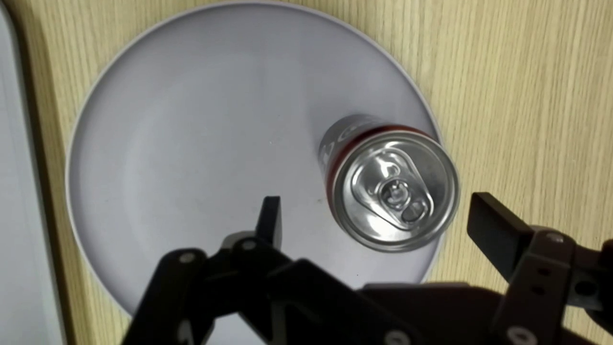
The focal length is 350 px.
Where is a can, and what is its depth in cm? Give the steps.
Pixel: (388, 169)
Opposite edges: (367, 246), (403, 125)
Span in pixels = sqrt((403 - 367)^2 + (246 - 125)^2) = 126 px
True span: about 5.5 cm
Depth = focal length * true span / span in pixels = 350 * 5.5 / 126 = 15.3 cm
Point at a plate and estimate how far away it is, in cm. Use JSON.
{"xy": [216, 102], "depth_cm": 24.2}
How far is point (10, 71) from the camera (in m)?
0.226
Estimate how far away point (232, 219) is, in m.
0.261
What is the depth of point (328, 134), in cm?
22.3
